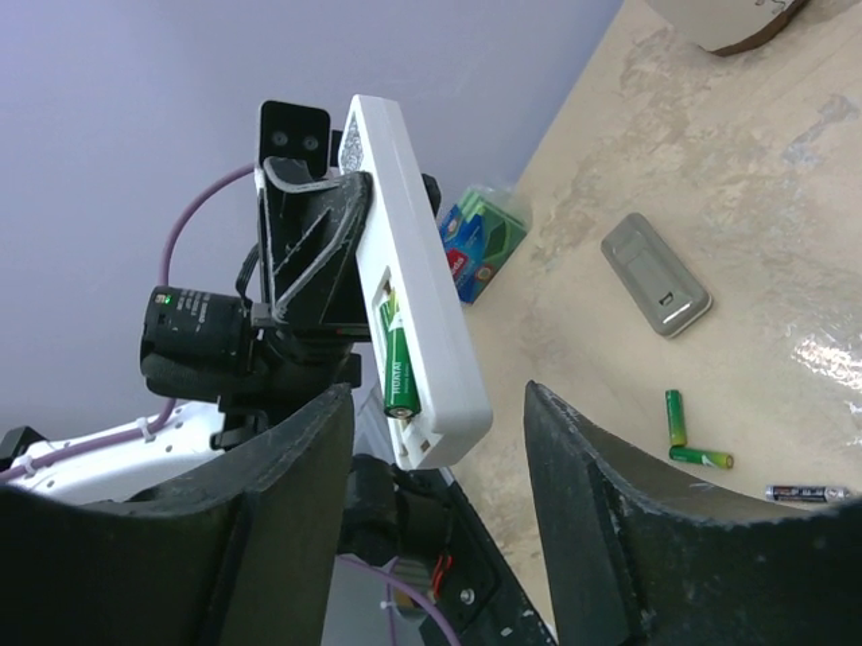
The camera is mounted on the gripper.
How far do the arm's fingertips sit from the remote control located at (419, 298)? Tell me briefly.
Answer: Something like 1.2 in.
